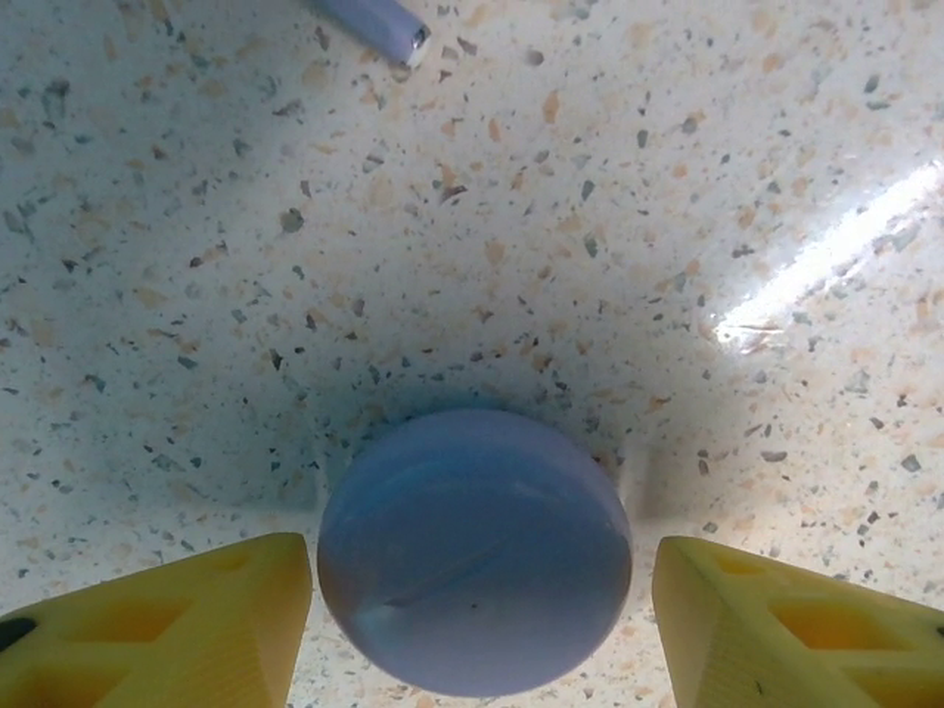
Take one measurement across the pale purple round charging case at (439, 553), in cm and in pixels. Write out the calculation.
Physical size ~ 4.4 cm
Endpoints: (317, 553), (630, 553)
Apparent size = 630 - 317 = 313 px
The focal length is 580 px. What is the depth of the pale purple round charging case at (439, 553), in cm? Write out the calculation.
Depth = focal length * physical size / apparent size = 580 * 4.4 / 313 = 8.2 cm
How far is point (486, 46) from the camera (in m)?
0.076
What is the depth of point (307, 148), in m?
0.082
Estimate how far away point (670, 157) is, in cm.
8.0
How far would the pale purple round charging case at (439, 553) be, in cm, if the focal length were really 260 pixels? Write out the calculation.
Depth = focal length * physical size / apparent size = 260 * 4.4 / 313 = 3.7 cm
